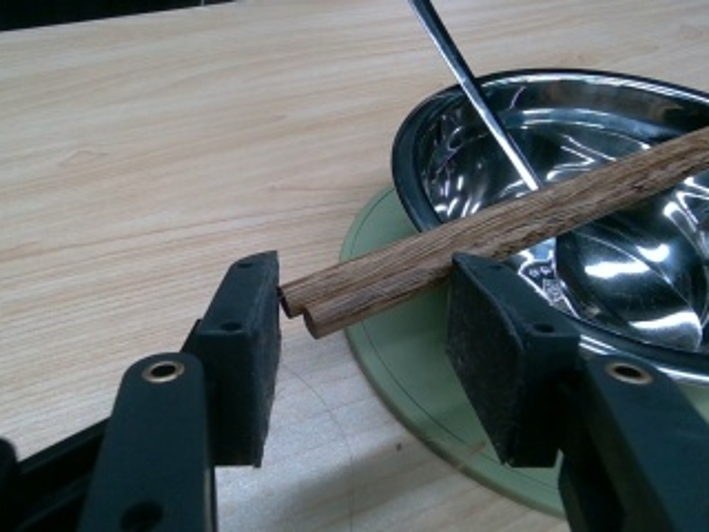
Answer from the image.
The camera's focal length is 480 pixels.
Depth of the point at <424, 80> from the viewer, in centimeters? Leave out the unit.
29.1
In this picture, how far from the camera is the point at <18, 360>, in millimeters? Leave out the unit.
147
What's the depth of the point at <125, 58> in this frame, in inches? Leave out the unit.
11.5
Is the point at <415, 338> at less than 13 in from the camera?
Yes.
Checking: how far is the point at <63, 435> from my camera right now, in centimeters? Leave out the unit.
13.2
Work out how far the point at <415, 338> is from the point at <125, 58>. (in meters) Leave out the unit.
0.262
